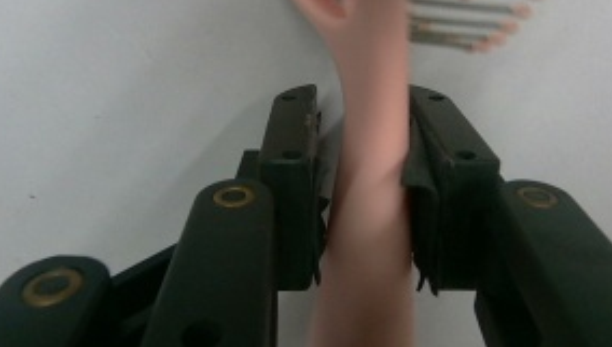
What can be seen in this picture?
A dark robot gripper and a pink object with a long handle and thin bristles, over a pale surface.
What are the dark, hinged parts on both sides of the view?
The gripper's jaws
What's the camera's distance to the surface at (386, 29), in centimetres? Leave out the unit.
9.0
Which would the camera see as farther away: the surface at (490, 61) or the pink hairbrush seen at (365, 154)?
surface at (490, 61)
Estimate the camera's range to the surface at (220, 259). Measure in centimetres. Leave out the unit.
6.3
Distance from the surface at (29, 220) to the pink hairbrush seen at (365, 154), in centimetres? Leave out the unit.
8.2
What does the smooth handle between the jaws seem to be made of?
It seems to be made of smooth plastic.
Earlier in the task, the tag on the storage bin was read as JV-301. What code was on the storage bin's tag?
JV-301
